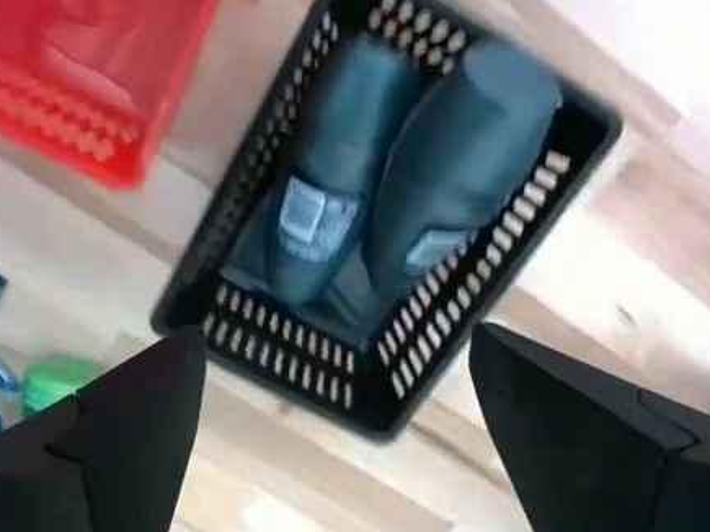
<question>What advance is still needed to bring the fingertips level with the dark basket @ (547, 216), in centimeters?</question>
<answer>9 centimeters.</answer>
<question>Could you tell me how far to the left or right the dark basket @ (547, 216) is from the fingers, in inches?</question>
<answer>3 inches to the right, approximately.</answer>
